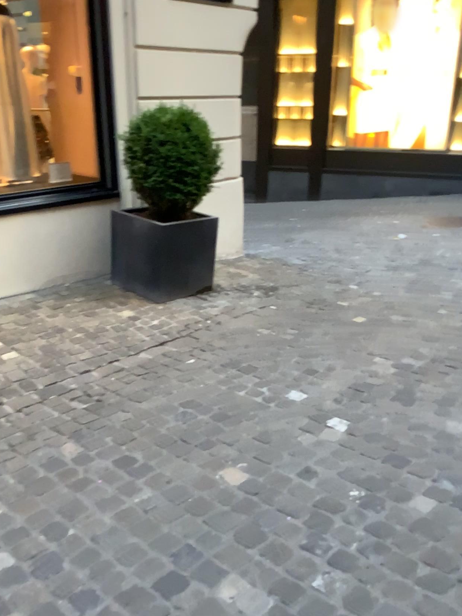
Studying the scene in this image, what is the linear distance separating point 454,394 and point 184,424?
1.31m

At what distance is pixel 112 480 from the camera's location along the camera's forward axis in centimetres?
221

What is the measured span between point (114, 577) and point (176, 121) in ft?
10.8

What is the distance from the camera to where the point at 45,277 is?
446cm

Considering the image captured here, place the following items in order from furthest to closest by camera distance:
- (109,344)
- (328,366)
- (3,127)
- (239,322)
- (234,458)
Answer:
(3,127), (239,322), (109,344), (328,366), (234,458)

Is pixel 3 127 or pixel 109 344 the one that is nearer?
pixel 109 344

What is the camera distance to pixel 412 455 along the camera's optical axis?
7.68ft

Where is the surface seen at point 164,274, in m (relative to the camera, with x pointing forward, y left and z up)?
(4.44, 0.50, 0.25)

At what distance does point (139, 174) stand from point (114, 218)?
1.30 ft

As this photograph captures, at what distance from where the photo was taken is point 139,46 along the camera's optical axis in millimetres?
4635

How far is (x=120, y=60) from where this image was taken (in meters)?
4.51

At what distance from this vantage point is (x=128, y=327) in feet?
12.8

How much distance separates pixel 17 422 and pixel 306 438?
51.8 inches

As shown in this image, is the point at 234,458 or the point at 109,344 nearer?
the point at 234,458

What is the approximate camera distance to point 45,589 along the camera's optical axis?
1687mm

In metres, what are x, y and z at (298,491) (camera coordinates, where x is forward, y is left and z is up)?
(2.13, -0.24, -0.66)

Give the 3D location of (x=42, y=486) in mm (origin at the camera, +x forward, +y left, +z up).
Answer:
(2185, 703, -664)

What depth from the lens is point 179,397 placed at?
2.91 meters

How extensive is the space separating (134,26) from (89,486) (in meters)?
3.66

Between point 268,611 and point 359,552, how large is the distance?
366mm

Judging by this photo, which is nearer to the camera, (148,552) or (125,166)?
(148,552)

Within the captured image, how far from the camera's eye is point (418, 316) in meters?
4.10

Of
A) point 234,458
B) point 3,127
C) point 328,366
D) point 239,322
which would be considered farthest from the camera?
point 3,127
